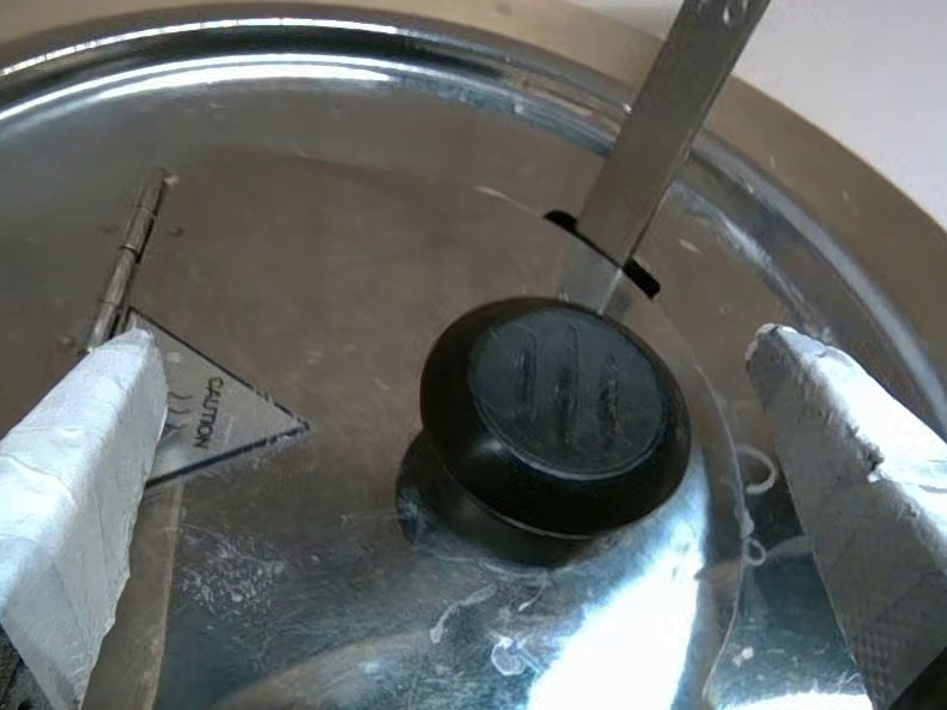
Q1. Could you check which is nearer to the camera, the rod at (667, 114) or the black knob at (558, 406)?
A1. black knob

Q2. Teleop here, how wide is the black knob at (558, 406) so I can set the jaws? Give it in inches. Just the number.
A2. 1.8

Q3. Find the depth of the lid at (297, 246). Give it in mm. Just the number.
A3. 169

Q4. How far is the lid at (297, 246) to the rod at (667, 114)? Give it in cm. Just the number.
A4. 8.1

